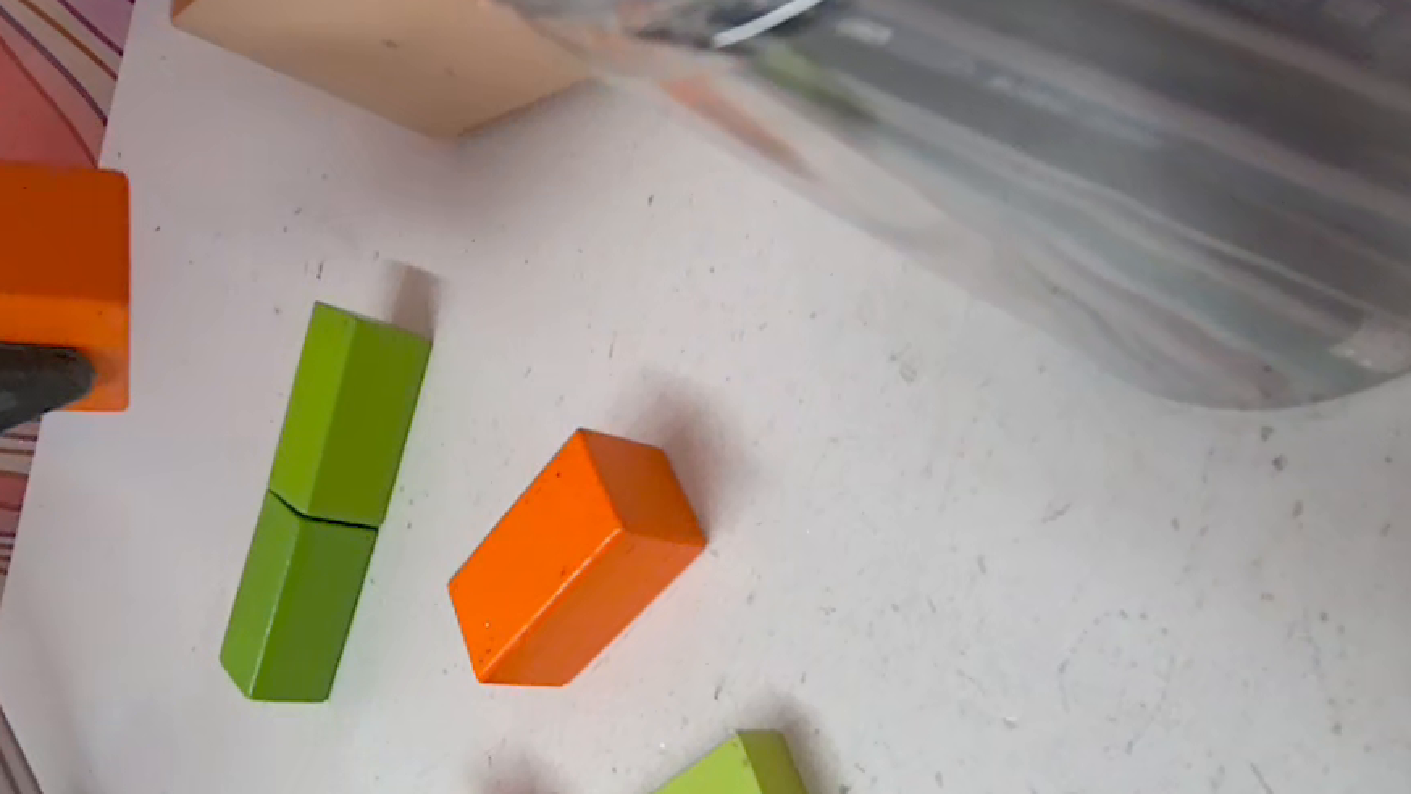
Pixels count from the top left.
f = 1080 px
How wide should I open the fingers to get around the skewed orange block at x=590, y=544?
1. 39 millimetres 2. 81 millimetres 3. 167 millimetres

1.

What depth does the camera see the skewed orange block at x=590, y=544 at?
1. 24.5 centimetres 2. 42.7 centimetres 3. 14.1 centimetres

1.

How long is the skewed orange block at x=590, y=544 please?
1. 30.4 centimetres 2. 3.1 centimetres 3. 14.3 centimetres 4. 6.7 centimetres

4.

